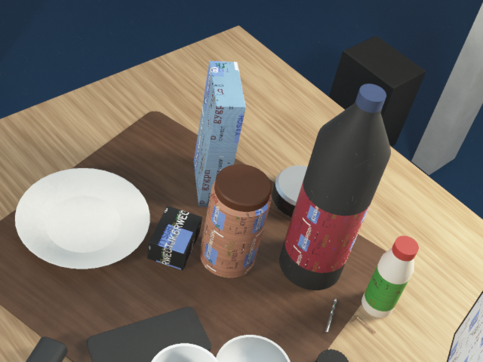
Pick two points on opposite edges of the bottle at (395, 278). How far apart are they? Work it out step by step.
Real size ≈ 4.2 cm
Opposite edges: (376, 268), (406, 284)
Apparent size = sqrt((406 - 376)^2 + (284 - 268)^2) = 34 px
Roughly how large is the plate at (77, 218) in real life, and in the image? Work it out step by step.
Real size ≈ 17.6 cm
Opposite edges: (15, 218), (149, 218)
Apparent size = 149 - 15 = 134 px
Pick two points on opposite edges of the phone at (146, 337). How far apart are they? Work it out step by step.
Real size ≈ 14.2 cm
Opposite edges: (88, 348), (203, 328)
Apparent size = sqrt((203 - 88)^2 + (348 - 328)^2) = 117 px
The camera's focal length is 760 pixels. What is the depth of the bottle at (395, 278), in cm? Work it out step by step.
Distance from the camera = focal length * real size / apparent size = 760 * 4.2 / 34 = 93.9 cm
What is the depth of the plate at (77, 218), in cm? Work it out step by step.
Distance from the camera = focal length * real size / apparent size = 760 * 17.6 / 134 = 99.8 cm
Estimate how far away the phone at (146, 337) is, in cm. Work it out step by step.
Distance from the camera = focal length * real size / apparent size = 760 * 14.2 / 117 = 92.2 cm
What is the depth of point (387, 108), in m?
2.36
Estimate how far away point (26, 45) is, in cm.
267.3
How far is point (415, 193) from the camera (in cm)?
117.9
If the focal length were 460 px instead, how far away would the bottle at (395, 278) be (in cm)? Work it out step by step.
Distance from the camera = focal length * real size / apparent size = 460 * 4.2 / 34 = 56.8 cm
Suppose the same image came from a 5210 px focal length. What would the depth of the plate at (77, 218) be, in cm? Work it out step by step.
Distance from the camera = focal length * real size / apparent size = 5210 * 17.6 / 134 = 684.3 cm
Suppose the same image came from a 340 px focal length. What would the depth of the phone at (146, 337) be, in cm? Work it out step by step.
Distance from the camera = focal length * real size / apparent size = 340 * 14.2 / 117 = 41.3 cm
